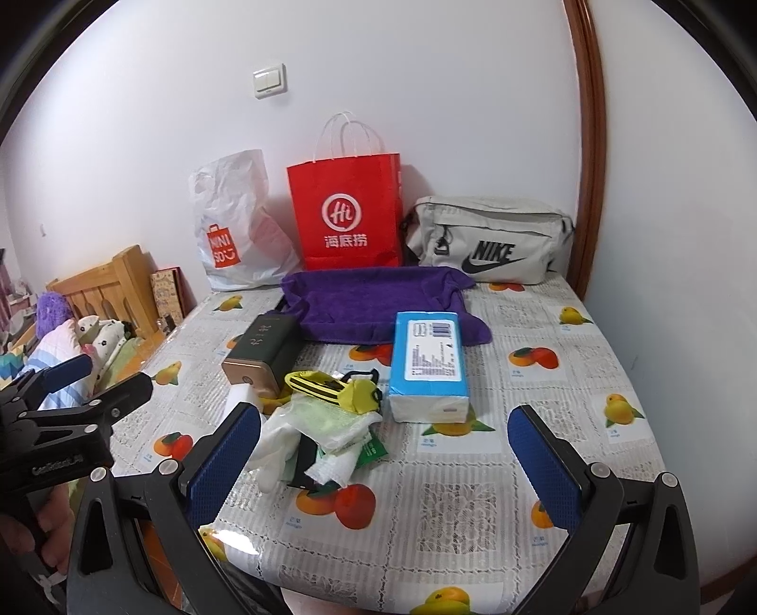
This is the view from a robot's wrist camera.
With respect to the dark tin box at (263, 350), the purple towel at (379, 303) is positioned to the right in the frame.
Since the blue tissue pack won't move, the dark tin box at (263, 350) must go to the right in the image to meet it.
the dark tin box at (263, 350) is the destination; in depth from the camera, the purple towel at (379, 303) goes closer
Judged by distance to the camera, the purple towel at (379, 303) versus the blue tissue pack is farther.
